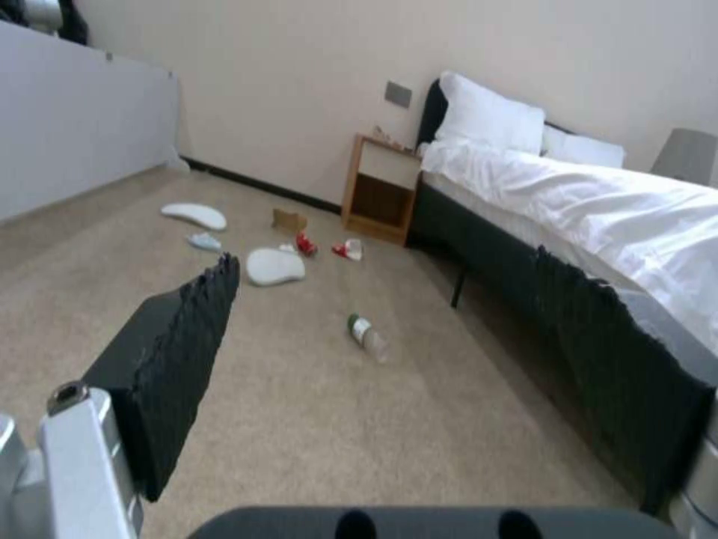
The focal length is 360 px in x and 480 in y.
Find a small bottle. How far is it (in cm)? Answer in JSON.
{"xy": [363, 330], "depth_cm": 111.4}
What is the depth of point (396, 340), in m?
1.242
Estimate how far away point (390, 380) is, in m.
1.028
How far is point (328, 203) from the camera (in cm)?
261.5
